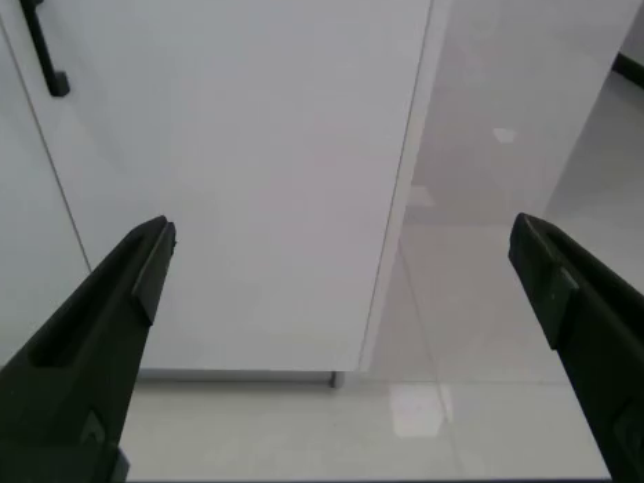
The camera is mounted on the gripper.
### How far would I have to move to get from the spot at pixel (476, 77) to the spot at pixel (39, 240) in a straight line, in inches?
Roughly 35.6 inches.

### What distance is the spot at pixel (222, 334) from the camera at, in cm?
It's 71.4 centimetres away.

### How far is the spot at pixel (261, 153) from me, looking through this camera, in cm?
The depth is 50.3 centimetres.

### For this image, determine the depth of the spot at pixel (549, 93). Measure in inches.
The depth is 40.6 inches.

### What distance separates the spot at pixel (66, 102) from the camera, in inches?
Roughly 17.9 inches.

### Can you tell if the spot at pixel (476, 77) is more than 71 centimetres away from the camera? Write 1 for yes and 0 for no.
1

